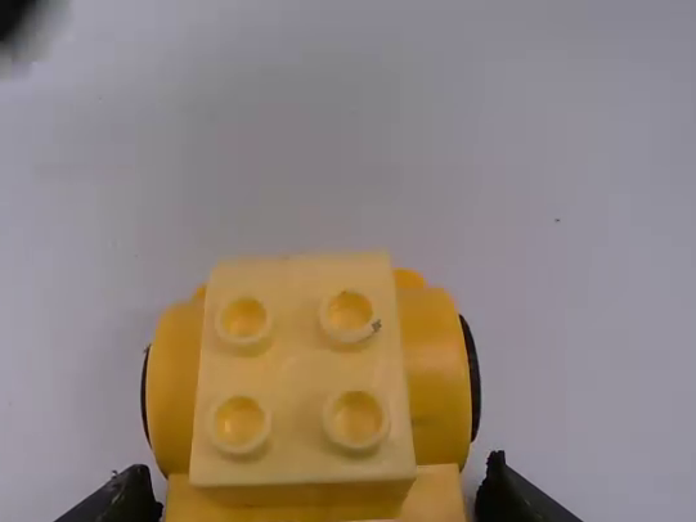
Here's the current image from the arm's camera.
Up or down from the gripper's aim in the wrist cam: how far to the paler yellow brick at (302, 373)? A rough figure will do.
3 centimetres up
